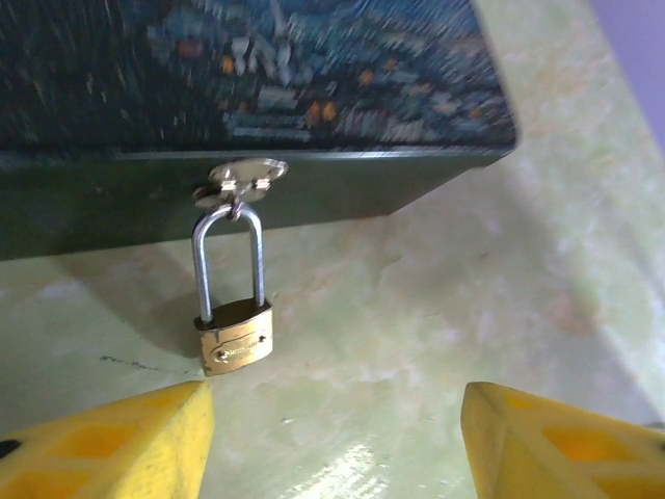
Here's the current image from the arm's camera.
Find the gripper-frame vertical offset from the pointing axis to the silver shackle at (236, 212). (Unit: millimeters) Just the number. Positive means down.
-19
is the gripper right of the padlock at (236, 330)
yes
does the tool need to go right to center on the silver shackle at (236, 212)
no
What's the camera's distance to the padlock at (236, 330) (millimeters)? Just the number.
155
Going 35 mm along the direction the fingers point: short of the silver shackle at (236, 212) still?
yes
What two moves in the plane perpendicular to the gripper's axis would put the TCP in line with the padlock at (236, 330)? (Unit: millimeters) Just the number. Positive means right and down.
(-39, 30)
